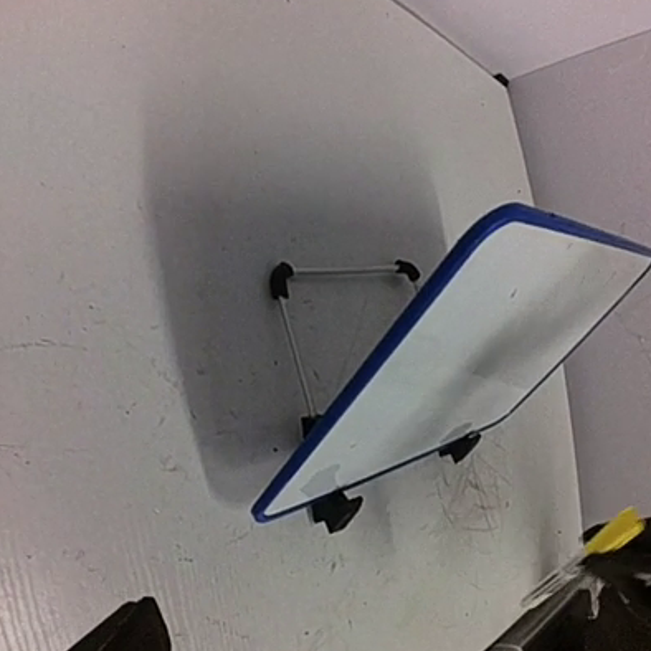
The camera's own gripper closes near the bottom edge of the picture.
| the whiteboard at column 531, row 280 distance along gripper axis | 176 mm. |
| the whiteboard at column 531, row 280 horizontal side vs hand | Right. |
